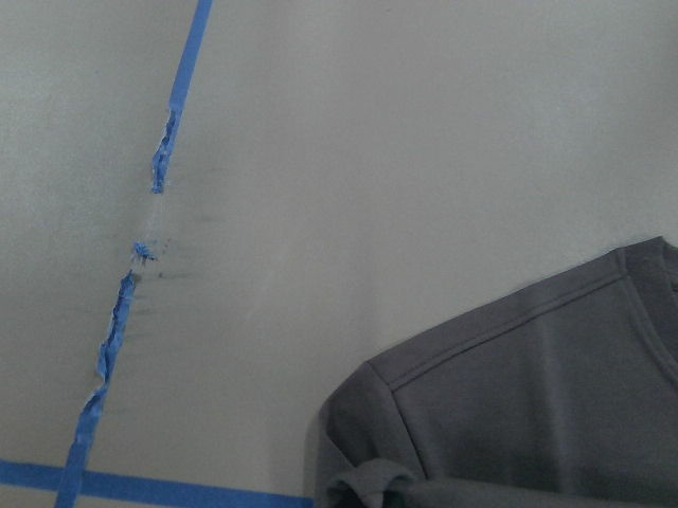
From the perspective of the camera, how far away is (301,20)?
31.1 centimetres

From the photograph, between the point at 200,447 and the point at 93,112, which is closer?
the point at 200,447

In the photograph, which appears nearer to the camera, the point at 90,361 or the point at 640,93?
the point at 90,361

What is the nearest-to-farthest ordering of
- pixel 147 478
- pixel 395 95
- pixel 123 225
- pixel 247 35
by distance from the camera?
1. pixel 147 478
2. pixel 123 225
3. pixel 395 95
4. pixel 247 35

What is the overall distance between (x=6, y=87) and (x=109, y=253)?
143 millimetres

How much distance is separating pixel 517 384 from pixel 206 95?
0.23 meters

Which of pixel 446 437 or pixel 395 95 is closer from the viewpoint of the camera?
pixel 446 437

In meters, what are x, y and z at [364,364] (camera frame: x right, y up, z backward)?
(0.012, -0.050, -0.229)

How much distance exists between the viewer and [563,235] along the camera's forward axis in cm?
24.8

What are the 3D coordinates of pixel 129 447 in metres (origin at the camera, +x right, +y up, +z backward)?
(-0.094, -0.085, -0.220)

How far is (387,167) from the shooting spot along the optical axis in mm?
268

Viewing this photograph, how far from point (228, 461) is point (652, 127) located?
278 millimetres

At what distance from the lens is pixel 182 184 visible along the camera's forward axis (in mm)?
271

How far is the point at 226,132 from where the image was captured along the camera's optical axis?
282mm

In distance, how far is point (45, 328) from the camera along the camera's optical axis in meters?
0.24

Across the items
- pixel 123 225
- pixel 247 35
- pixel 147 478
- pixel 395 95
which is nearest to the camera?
pixel 147 478

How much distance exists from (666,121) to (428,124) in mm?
130

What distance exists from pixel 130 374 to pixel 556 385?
0.644 ft

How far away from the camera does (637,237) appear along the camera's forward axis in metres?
0.24

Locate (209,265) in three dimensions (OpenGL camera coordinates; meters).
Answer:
(-0.067, -0.004, -0.252)

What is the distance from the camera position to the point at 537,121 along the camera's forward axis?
0.27 m

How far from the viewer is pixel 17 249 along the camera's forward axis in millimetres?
262

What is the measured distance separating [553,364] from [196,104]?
0.24 m
